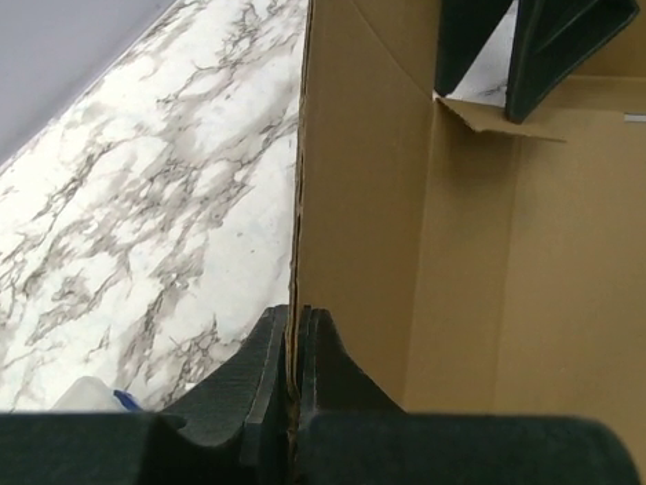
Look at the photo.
Operator: Looking at this photo, what's the depth of the spot at (x=97, y=203)? (in inches)
Robot: 19.7
Operator: Estimate the distance between the camera and the spot at (x=83, y=97). (in inches)
Robot: 22.1
Operator: What's the camera depth reading for the spot at (x=241, y=192)? (in inches)
Robot: 18.9
Operator: How far back from the lens is the spot at (x=170, y=217)? (in inches)
Robot: 18.9
Operator: Straight-line distance, the spot at (x=497, y=241) to the spot at (x=241, y=192)? (in inches)
Robot: 9.1
Operator: What's the distance from my viewpoint to the spot at (x=547, y=232)? (in inches)
Robot: 13.5
Operator: For the log: distance between the spot at (x=599, y=250) and the spot at (x=83, y=97)? (in inches)
Robot: 19.8
Operator: Depth to the spot at (x=497, y=241), please. (in inches)
Robot: 13.7
